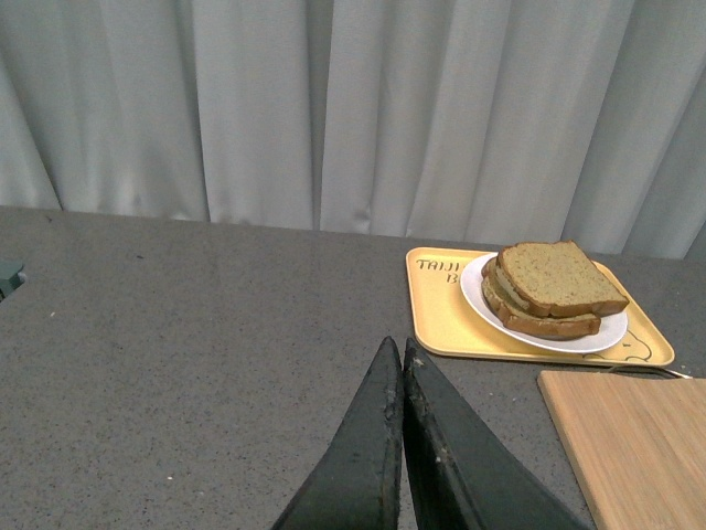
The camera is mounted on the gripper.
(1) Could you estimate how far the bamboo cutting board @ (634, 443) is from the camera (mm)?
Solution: about 402 millimeters
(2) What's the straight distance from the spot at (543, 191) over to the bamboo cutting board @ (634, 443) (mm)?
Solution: about 395 millimeters
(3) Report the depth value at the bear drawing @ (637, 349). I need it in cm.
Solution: about 53.0 centimeters
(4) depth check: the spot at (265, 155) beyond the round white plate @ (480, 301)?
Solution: yes
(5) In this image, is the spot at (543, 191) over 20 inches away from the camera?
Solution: yes
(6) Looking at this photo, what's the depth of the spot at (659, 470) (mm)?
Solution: about 380 millimeters
